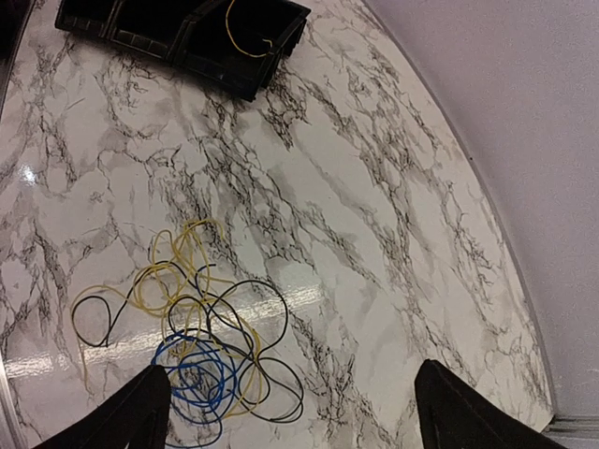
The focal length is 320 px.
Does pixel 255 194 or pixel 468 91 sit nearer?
pixel 255 194

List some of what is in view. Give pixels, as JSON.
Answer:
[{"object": "blue cable", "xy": [191, 384]}, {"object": "tray", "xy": [178, 28]}]

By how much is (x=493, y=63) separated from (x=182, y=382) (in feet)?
2.047

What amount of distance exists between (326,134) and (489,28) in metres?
0.352

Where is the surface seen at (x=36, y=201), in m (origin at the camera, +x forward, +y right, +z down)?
(0.284, -0.289, -0.023)

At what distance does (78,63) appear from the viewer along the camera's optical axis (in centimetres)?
36.1

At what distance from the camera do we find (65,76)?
34.8 cm

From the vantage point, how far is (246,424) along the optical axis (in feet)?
0.885

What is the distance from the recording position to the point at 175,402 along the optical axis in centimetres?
26.0

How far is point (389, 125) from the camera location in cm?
46.7

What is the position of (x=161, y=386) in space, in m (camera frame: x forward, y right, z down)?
(0.088, -0.042, 0.053)

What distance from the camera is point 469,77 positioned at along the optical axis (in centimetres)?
47.4

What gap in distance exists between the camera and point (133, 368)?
26.0 centimetres

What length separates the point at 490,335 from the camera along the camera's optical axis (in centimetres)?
38.3

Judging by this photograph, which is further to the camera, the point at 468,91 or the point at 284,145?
the point at 468,91

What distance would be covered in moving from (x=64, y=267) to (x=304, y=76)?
1.351ft

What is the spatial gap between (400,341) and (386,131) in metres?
0.299

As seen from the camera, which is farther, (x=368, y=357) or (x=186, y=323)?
(x=368, y=357)
